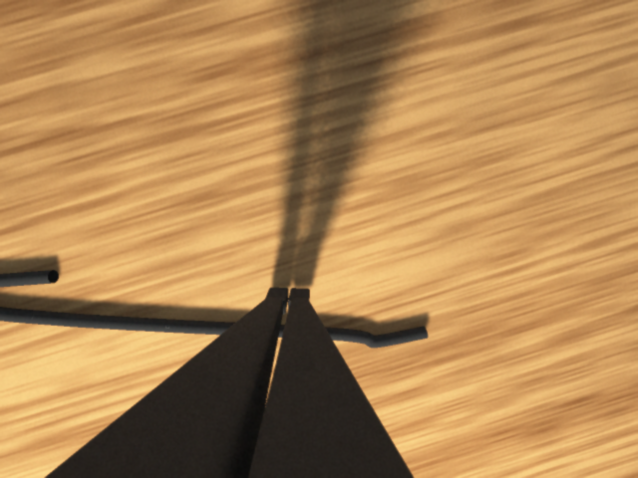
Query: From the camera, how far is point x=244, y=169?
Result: 15 centimeters
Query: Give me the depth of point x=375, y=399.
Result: 17 centimeters
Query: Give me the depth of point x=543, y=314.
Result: 17 centimeters
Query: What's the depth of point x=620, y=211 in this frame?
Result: 16 centimeters
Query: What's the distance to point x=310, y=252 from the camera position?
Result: 15 centimeters
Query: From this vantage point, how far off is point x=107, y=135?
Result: 14 centimeters
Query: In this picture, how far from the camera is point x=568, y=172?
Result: 16 centimeters
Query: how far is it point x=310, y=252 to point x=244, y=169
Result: 5 centimeters
